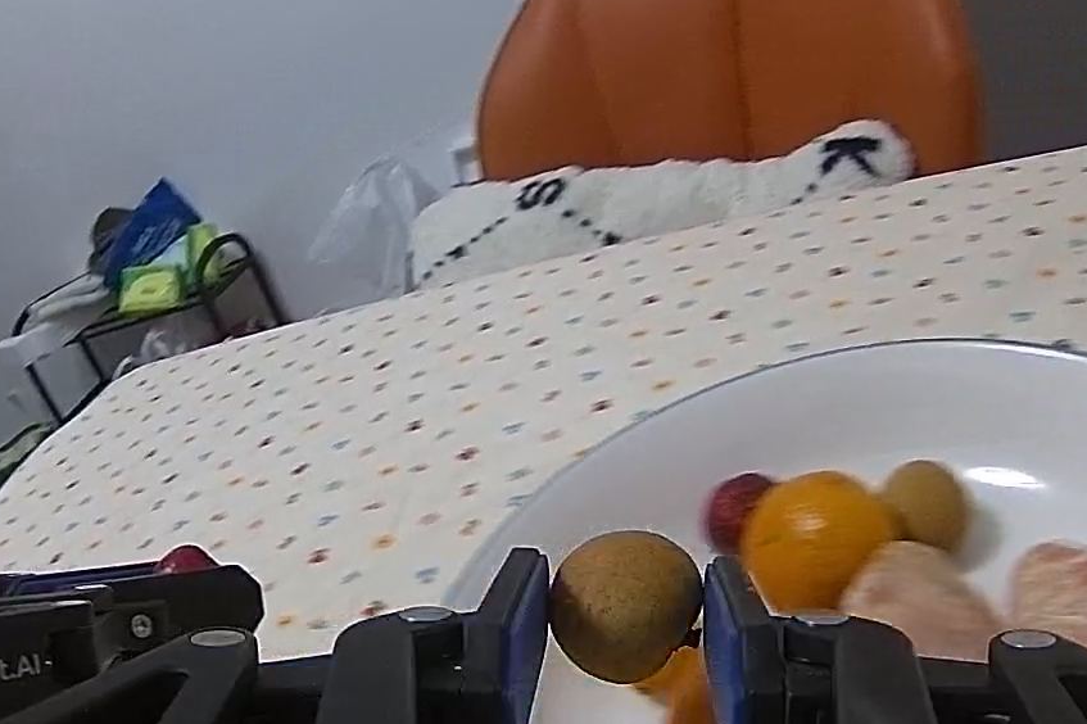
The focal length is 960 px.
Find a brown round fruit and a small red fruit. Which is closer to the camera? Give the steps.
Brown round fruit: pixel (629, 594), depth ~ 12.9 cm
Small red fruit: pixel (736, 496), depth ~ 25.4 cm
Depths: 12.9 < 25.4
Closer: brown round fruit
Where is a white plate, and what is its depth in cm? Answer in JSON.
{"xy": [1064, 444], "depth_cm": 23.4}
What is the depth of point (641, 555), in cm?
13.4
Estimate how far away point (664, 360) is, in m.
0.39
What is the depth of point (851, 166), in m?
0.65
